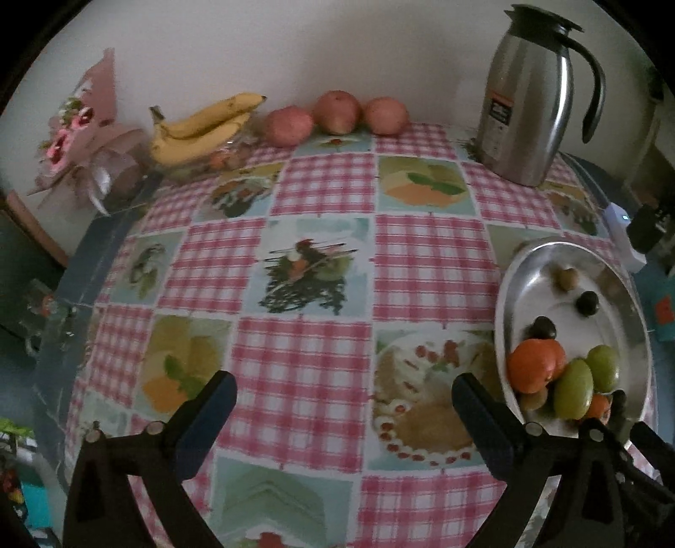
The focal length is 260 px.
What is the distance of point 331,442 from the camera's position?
0.171m

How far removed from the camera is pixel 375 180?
0.290 metres

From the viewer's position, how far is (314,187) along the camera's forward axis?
296mm

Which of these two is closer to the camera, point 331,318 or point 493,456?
point 493,456

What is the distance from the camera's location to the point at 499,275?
218mm

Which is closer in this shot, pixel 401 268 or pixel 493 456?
pixel 493 456

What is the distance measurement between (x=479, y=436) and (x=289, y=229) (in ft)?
0.835

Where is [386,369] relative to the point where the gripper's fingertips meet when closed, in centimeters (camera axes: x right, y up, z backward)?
(3.5, -2.1, -6.3)

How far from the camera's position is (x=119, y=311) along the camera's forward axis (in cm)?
25.1

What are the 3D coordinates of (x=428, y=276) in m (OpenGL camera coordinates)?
(0.078, 0.018, -0.226)

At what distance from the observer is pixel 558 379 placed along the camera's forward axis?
152 millimetres

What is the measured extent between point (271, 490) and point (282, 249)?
8.88 inches

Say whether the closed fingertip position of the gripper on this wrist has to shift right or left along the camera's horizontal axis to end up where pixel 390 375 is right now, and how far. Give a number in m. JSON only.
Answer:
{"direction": "right", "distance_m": 0.038}

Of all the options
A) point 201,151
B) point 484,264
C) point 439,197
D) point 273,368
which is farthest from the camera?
point 201,151

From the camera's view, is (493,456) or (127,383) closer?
(493,456)

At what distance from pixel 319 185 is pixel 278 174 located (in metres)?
0.072

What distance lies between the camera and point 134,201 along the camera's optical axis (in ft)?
1.236

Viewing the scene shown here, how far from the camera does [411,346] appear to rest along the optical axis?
19.9cm

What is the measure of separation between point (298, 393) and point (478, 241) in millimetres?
225

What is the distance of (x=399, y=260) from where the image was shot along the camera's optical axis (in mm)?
236

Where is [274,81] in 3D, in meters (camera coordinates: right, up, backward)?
(-0.115, 0.365, -0.317)

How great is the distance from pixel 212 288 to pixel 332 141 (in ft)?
0.928

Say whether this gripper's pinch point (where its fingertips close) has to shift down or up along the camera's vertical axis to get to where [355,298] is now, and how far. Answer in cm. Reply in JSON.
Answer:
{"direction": "up", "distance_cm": 3.3}

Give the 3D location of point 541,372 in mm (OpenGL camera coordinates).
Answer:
(132, -50, -128)

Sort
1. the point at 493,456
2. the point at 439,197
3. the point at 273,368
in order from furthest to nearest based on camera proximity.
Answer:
the point at 439,197 → the point at 273,368 → the point at 493,456

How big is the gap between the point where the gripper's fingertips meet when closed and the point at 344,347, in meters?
0.075

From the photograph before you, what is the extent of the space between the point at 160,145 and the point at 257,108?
7.22 inches
